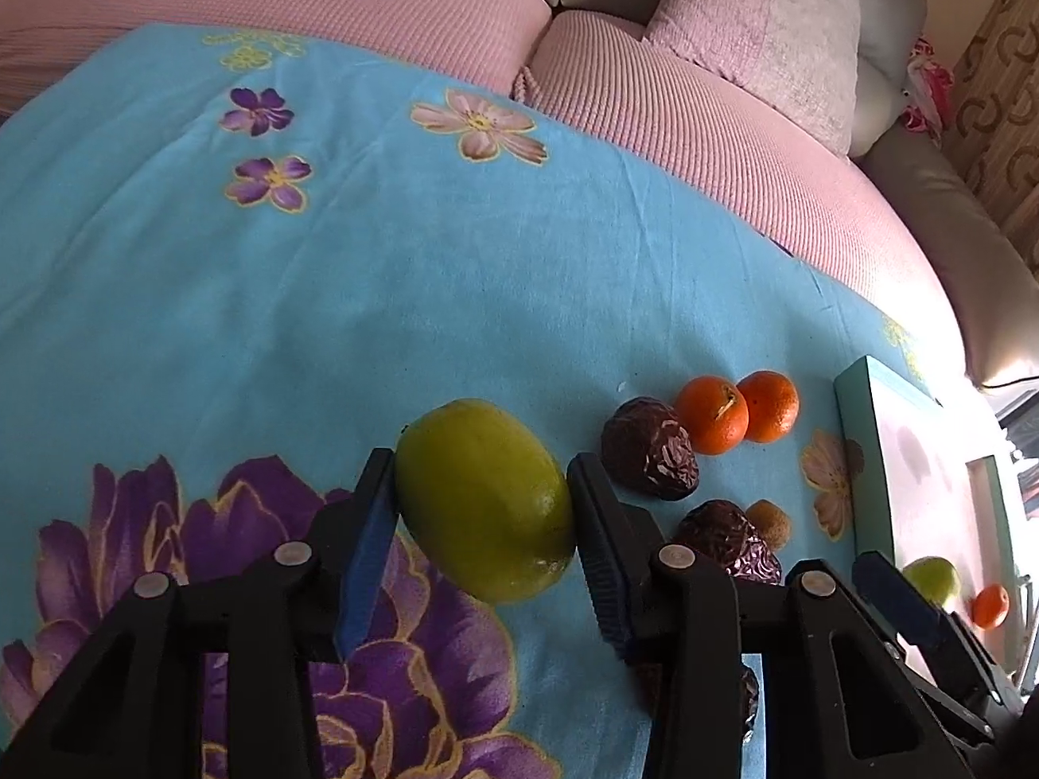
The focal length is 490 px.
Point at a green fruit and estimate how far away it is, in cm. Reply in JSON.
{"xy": [483, 501], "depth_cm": 9.6}
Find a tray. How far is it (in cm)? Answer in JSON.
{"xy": [861, 434], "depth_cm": 22.3}
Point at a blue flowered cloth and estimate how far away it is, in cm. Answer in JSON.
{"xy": [232, 290], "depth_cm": 17.0}
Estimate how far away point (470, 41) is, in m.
0.409
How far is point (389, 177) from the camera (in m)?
0.233
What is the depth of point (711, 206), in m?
0.327
